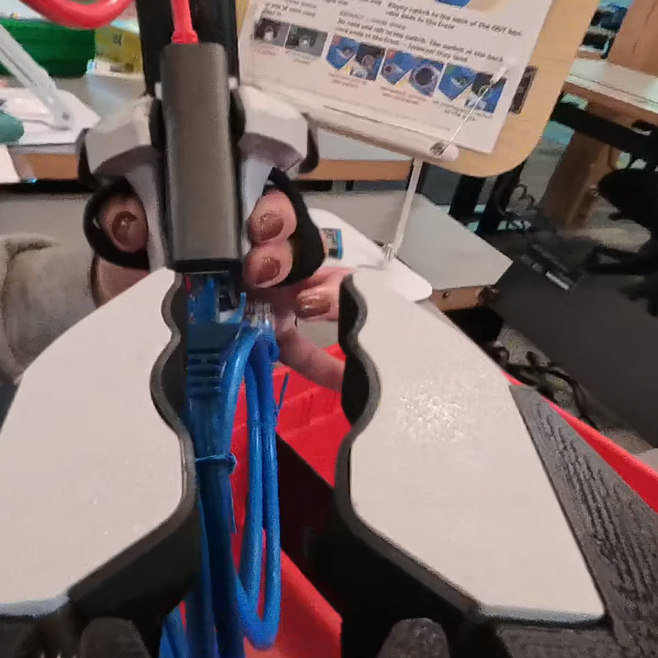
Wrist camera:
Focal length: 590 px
<question>depth from camera for point (604, 503)
Measure in inches. Leave out the unit.</question>
<answer>3.1</answer>
<question>Length of the straight line joining point (391, 648) and point (414, 467), in inches? Leave out the unit.</question>
<answer>1.0</answer>
<question>From the camera's point of view, which is nearer: point (48, 590) or point (494, 269)?</question>
<answer>point (48, 590)</answer>
<question>Let me know the depth of point (414, 467). Measure in inches. Leave out the unit.</question>
<answer>3.2</answer>
<question>Say how far point (48, 590) is from point (494, 269). Measure in inches. Leave out the unit.</question>
<answer>29.0</answer>
<question>Say the depth of point (434, 441). Measure in inches. Leave out the unit.</question>
<answer>3.4</answer>
<question>For this image, determine the depth of point (391, 648). Measure in inches. Leave out the unit.</question>
<answer>2.4</answer>
